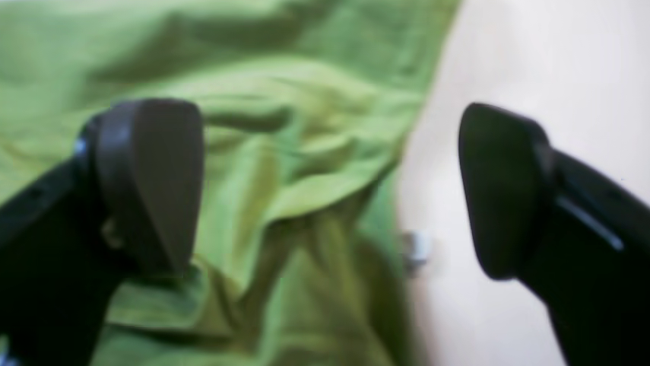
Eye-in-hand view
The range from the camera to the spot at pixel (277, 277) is 5.9 inches.
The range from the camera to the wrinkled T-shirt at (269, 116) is 6.2 inches.
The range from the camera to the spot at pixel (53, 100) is 6.5 inches.
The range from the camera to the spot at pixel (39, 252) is 2.4 inches.
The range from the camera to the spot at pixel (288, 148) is 6.3 inches.
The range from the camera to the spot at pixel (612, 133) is 6.4 inches.
